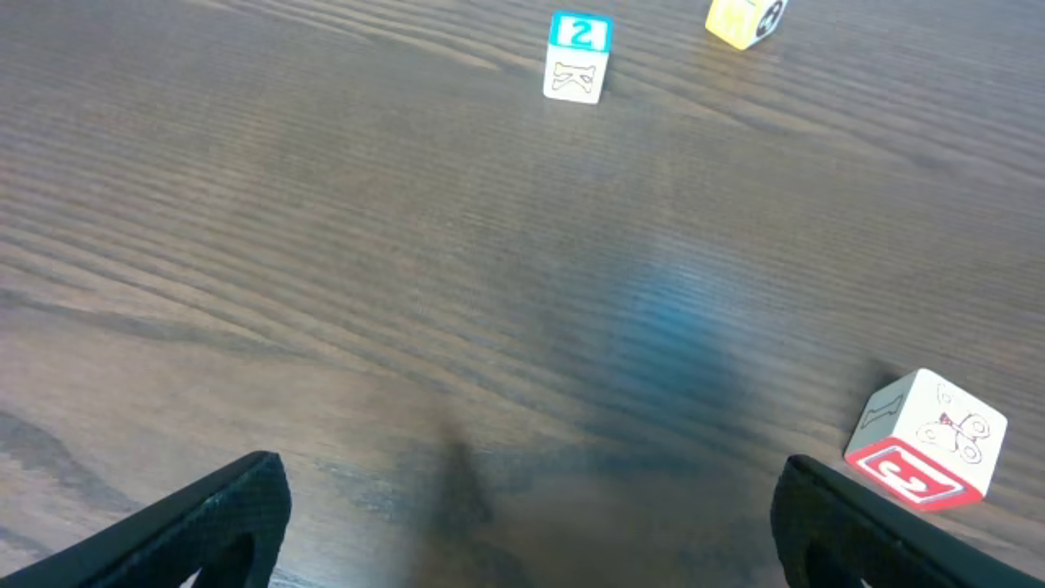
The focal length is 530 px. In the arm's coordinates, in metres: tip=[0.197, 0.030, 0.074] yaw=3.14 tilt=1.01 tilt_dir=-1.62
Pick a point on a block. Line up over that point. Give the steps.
Block: at (923, 448)
Spot straight below the gripper: (504, 541)
Offset right in the image ~ 0.128 m
Offset up in the image ~ 0.023 m
Image right, in the arm's axes = (cos(yaw), sin(yaw)) = (cos(3.14), sin(3.14)) = (-1.000, 0.002)
Image up, in the arm's axes = (-sin(yaw), cos(yaw)) = (-0.002, -1.000)
Move = offset right * image right + offset up * image up = 0.128 * (-1.000, 0.002) + 0.023 * (-0.002, -1.000) = (-0.128, -0.023) m
New position = tip + move = (0.197, 0.030) + (-0.128, -0.023) = (0.069, 0.007) m
Length of the move = sqrt((-0.128)**2 + (-0.023)**2) = 0.130 m
Lined up before moving (within 0.02 m)? 0.130 >= 0.02, so no
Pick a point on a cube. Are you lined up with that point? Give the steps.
Cube: at (730, 25)
Spot straight below the gripper: (504, 541)
Offset right in the image ~ 0.123 m
Offset up in the image ~ 0.270 m
Image right, in the arm's axes = (cos(yaw), sin(yaw)) = (cos(3.14), sin(3.14)) = (-1.000, 0.002)
Image up, in the arm's axes = (-sin(yaw), cos(yaw)) = (-0.002, -1.000)
Move = offset right * image right + offset up * image up = 0.123 * (-1.000, 0.002) + 0.270 * (-0.002, -1.000) = (-0.124, -0.270) m
New position = tip + move = (0.197, 0.030) + (-0.124, -0.270) = (0.073, -0.240) m
Length of the move = sqrt((-0.124)**2 + (-0.270)**2) = 0.297 m
Lined up (within 0.02 m)? 0.297 >= 0.02, so no
